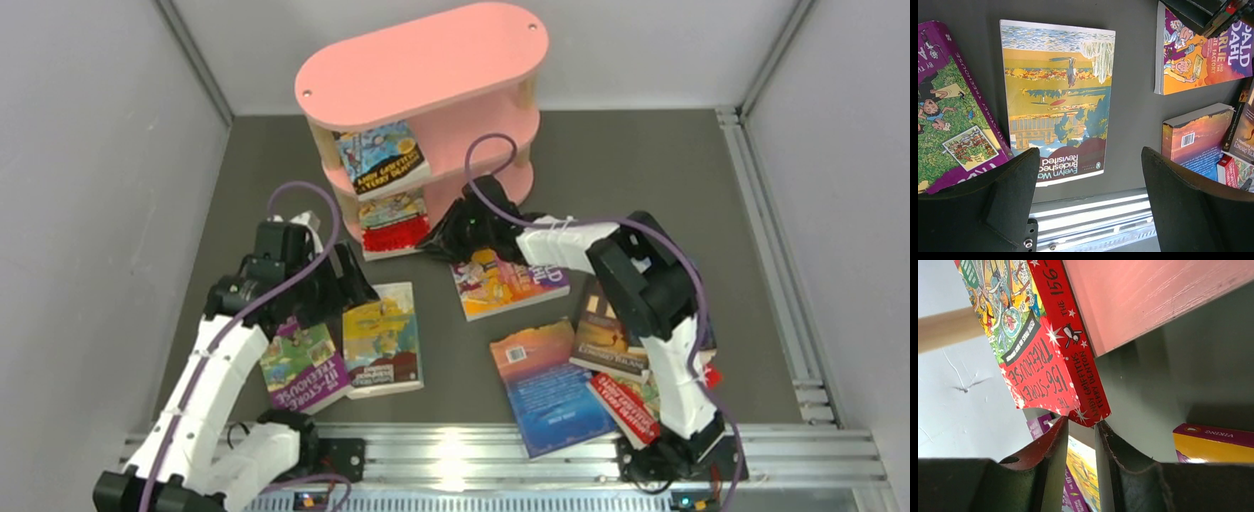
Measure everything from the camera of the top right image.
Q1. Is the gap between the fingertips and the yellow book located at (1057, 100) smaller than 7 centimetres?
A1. no

